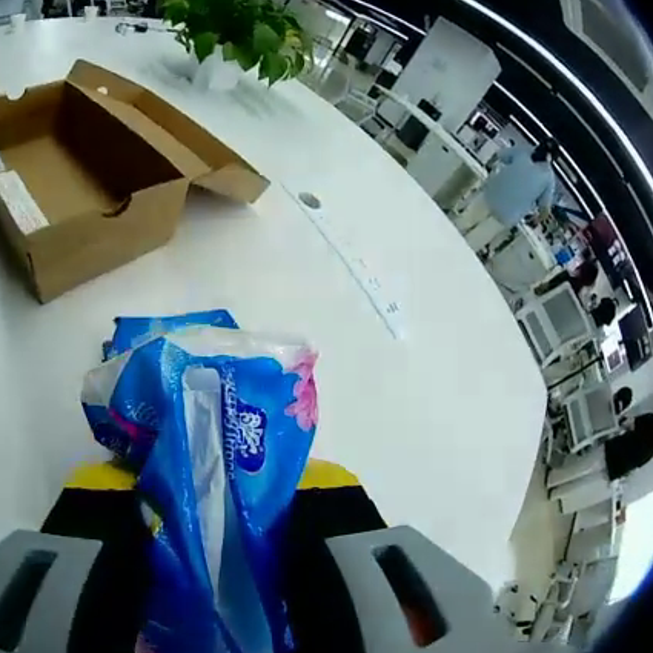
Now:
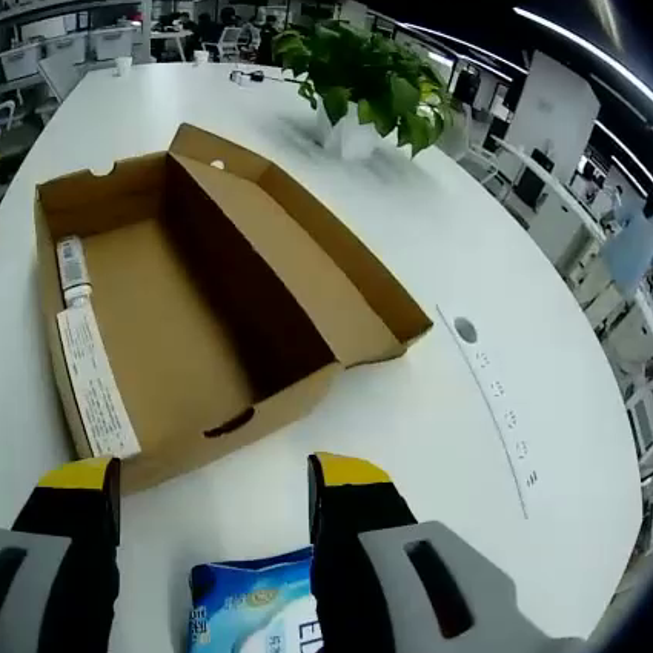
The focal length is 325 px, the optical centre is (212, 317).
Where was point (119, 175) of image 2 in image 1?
[27, 99]
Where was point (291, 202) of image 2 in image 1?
[159, 115]
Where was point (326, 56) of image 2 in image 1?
[204, 9]
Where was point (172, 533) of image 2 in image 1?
[84, 327]
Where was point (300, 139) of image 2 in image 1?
[175, 77]
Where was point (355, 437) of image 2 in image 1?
[215, 256]
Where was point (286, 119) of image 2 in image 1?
[165, 62]
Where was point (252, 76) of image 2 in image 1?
[137, 27]
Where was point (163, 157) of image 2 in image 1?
[62, 84]
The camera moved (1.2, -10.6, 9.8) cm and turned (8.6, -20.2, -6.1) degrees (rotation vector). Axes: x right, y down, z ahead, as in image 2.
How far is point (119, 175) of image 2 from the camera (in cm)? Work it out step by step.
Match in image 1: (27, 99)
Lens distortion: too large to triangulate
Estimated depth ≈ 31.7 cm
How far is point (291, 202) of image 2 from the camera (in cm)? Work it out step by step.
Match in image 1: (159, 115)
Lens distortion: too large to triangulate
Estimated depth ≈ 38.1 cm
